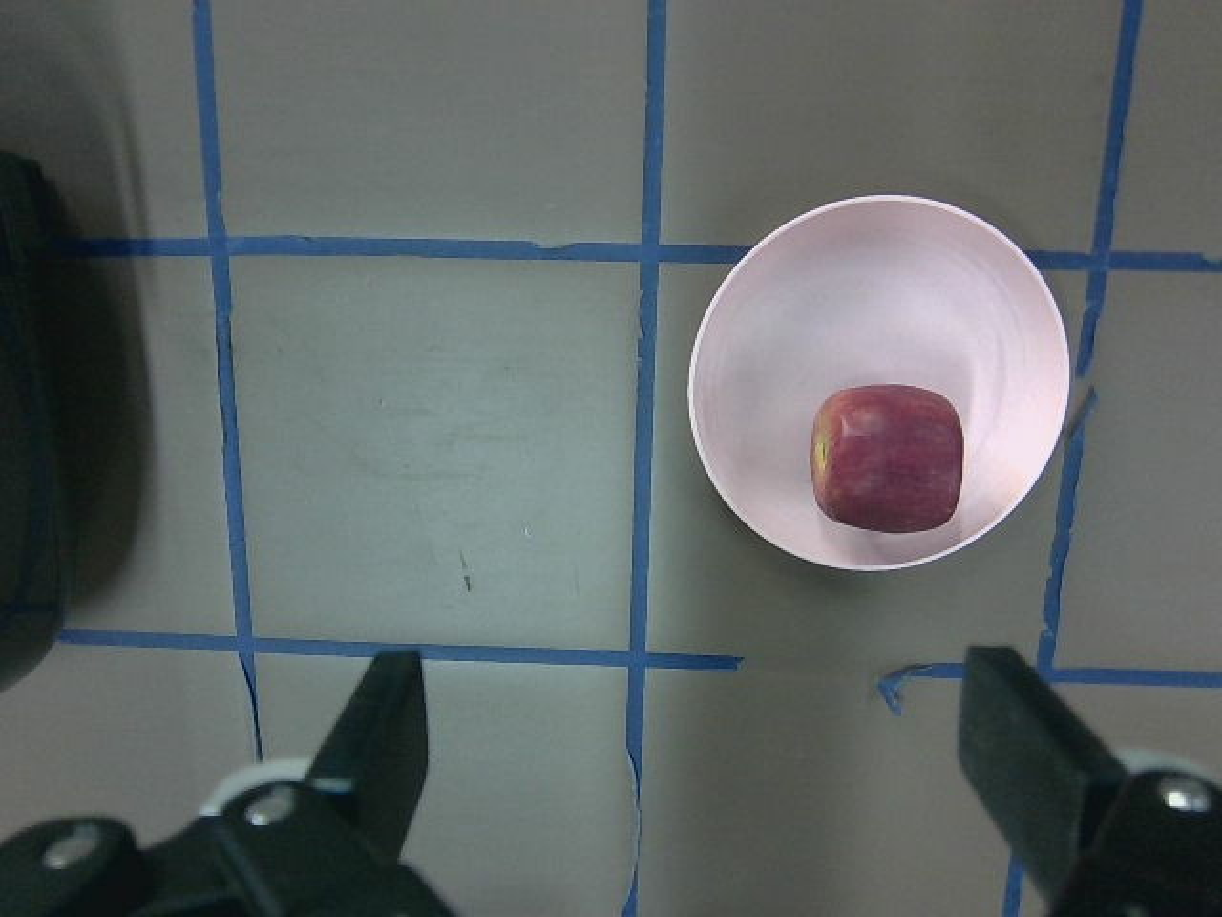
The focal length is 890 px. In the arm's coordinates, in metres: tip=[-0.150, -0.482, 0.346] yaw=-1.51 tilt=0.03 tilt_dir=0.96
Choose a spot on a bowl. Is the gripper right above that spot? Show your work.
Bowl: pixel (881, 287)
Going straight down, the gripper lands at: (676, 410)
Offset right in the image ≈ 0.108 m
Offset up in the image ≈ 0.066 m
Image right, in the arm's axes = (cos(yaw), sin(yaw)) = (cos(-1.51), sin(-1.51)) = (0.061, -0.998)
Image up, in the arm's axes = (-sin(yaw), cos(yaw)) = (0.998, 0.061)
Move = offset right × image right + offset up × image up = 0.108 × (0.061, -0.998) + 0.066 × (0.998, 0.061) = (0.072, -0.104) m
Target = tip + move = (-0.150, -0.482) + (0.072, -0.104) = (-0.078, -0.586) m
Length of the move = √(0.072² + (-0.104)²) = 0.126 m
Lined up (within 0.02 m)? 0.126 ≥ 0.02, so no
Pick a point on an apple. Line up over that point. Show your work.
Apple: pixel (884, 440)
Going straight down, the gripper lands at: (676, 410)
Offset right in the image ≈ 0.096 m
Offset up in the image ≈ -0.005 m
Image right, in the arm's axes = (cos(yaw), sin(yaw)) = (cos(-1.51), sin(-1.51)) = (0.061, -0.998)
Image up, in the arm's axes = (-sin(yaw), cos(yaw)) = (0.998, 0.061)
Move = offset right × image right + offset up × image up = 0.096 × (0.061, -0.998) + (-0.005) × (0.998, 0.061) = (0.001, -0.096) m
Target = tip + move = (-0.150, -0.482) + (0.001, -0.096) = (-0.149, -0.578) m
Length of the move = √(0.001² + (-0.096)²) = 0.096 m
Lined up before moving (within 0.02 m)? 0.096 ≥ 0.02, so no
